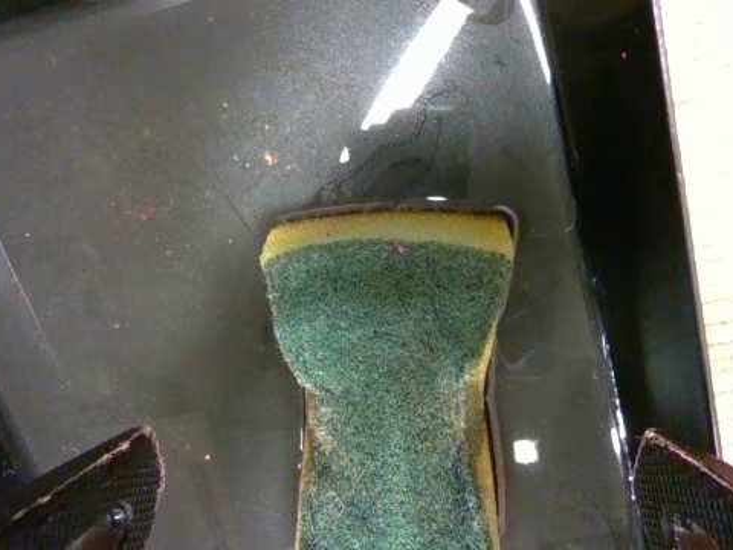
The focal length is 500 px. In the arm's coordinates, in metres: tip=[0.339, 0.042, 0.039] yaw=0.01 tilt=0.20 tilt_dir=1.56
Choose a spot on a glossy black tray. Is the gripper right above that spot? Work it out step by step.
Glossy black tray: pixel (110, 182)
Going straight down, the gripper lands at: (394, 421)
Gap right in the picture: about -0.074 m
Gap up in the picture: about 0.049 m
Picture right, in the arm's axes = (cos(yaw), sin(yaw)) = (cos(0.01), sin(0.01)) = (1.000, 0.010)
Picture up, in the arm's axes = (-sin(yaw), cos(yaw)) = (-0.010, 1.000)
Move = gap right * picture right + gap up * picture up = -0.074 * (1.000, 0.010) + 0.049 * (-0.010, 1.000) = (-0.074, 0.048) m
Goal = tip + move = (0.339, 0.042) + (-0.074, 0.048) = (0.265, 0.090) m
Length of the move = sqrt((-0.074)^2 + 0.048^2) = 0.088 m
Lined up (within 0.02 m)? 0.088 >= 0.02, so no
